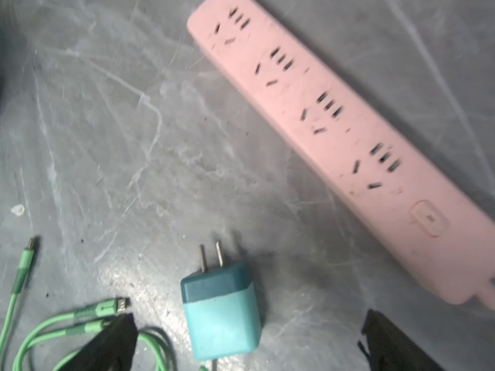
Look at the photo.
Input: The pink power strip at (436, 231), length end to end?
[a] 137 millimeters [b] 388 millimeters [c] 230 millimeters
Output: [c]
Input: Let me know the depth of the pink power strip at (436, 231).
[a] 48 millimeters [b] 130 millimeters [c] 215 millimeters [d] 79 millimeters
Output: [b]
Input: I'd like the distance from the camera to the teal adapter at (217, 290).
[a] 80 millimeters [b] 148 millimeters
Output: [b]
